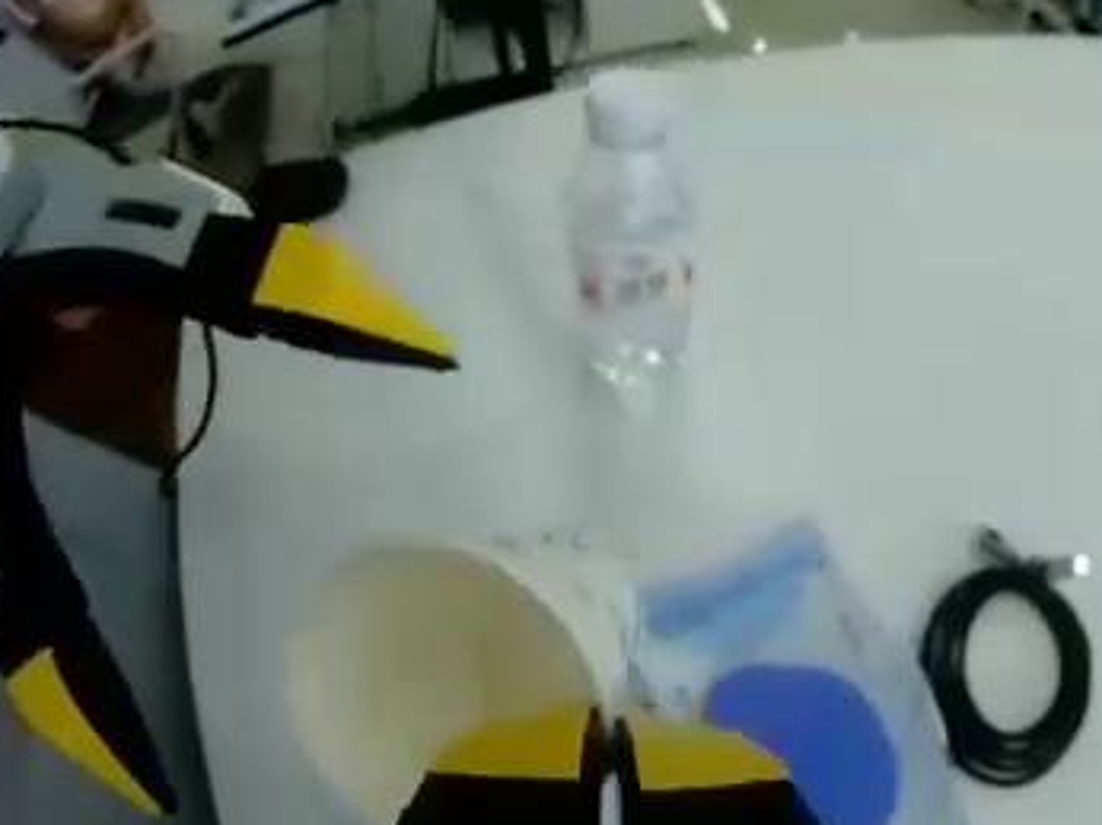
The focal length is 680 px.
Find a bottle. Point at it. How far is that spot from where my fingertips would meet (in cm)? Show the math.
Where the fingertips would meet: at (659, 689), depth ≈ 12.8 cm
Bottle: at (629, 195), depth ≈ 27.2 cm
Ahead = object depth - fingertip depth = 27.2 - 12.8 = 14.4 cm
Right of the fingertips ≈ 0.0 cm
Down from the fingertips ≈ -14.6 cm
Total distance = √(ahead² + right² + down²) = √(14.4² + 0.0² + (-14.6)²) = 20.5 cm
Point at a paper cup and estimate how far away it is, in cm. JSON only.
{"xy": [431, 641], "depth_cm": 13.0}
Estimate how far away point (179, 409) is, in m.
0.391
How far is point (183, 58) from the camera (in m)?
1.151
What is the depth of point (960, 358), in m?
0.378
